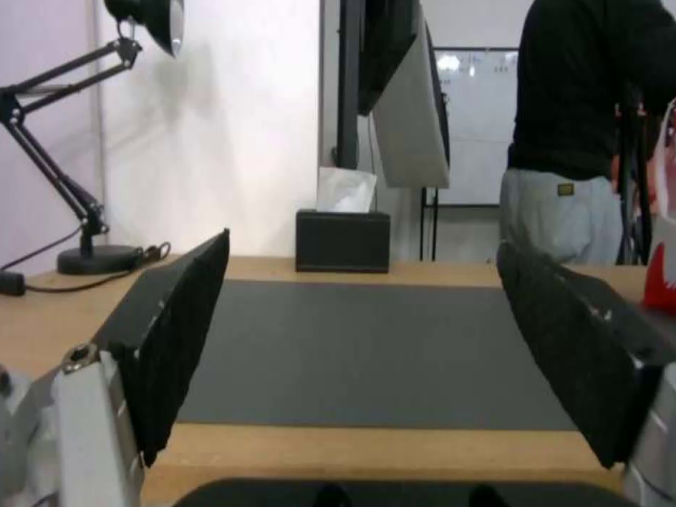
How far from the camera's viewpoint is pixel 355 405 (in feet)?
0.946

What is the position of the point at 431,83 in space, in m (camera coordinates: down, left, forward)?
(-0.643, -0.472, 1.755)

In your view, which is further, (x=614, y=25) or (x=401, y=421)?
(x=614, y=25)

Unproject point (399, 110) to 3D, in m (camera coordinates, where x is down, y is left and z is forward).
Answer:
(-0.601, -0.348, 1.955)

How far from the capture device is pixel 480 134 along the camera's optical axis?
2.806 m

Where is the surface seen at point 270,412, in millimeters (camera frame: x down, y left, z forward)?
(96, 54, 277)

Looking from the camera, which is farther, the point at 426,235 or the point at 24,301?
the point at 426,235

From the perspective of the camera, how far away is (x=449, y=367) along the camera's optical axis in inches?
13.76

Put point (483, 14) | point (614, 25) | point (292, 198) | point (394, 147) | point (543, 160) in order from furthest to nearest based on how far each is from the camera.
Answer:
point (483, 14), point (394, 147), point (543, 160), point (614, 25), point (292, 198)

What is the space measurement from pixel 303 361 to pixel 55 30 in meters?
0.914

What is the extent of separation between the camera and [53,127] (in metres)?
0.811

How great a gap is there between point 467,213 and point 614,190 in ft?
6.171

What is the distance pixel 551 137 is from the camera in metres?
1.223

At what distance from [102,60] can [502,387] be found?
0.978m

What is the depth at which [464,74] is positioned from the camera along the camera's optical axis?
8.933 ft

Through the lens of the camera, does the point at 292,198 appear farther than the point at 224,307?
Yes

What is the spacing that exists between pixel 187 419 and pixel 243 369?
0.077 meters

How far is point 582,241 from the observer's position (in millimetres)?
1165

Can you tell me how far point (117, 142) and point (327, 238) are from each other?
22.73 inches

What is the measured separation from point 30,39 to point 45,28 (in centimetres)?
4.1

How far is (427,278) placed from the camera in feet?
2.295

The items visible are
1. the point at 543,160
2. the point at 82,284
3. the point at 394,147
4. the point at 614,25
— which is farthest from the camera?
the point at 394,147

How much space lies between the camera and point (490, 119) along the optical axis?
2.773 metres
